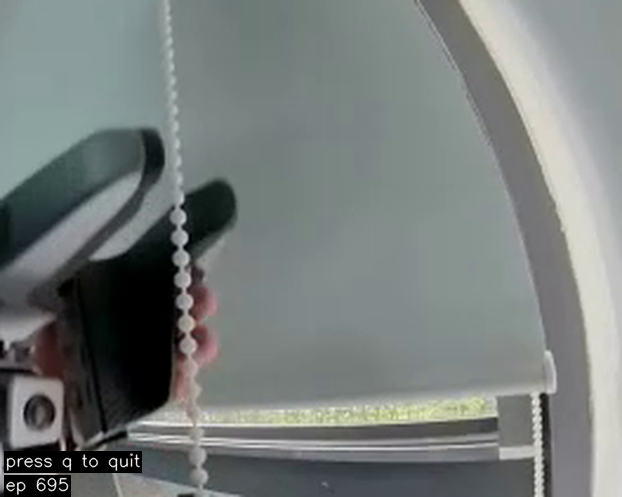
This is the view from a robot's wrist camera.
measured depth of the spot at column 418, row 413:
13.2 in
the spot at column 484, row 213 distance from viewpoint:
10.6 in
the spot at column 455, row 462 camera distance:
11.6 in
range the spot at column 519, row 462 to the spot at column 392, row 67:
13.3 in
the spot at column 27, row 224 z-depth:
3.7 in
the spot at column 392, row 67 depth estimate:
11.4 in
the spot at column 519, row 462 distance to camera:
10.6 in
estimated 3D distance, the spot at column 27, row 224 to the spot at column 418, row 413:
14.1 in
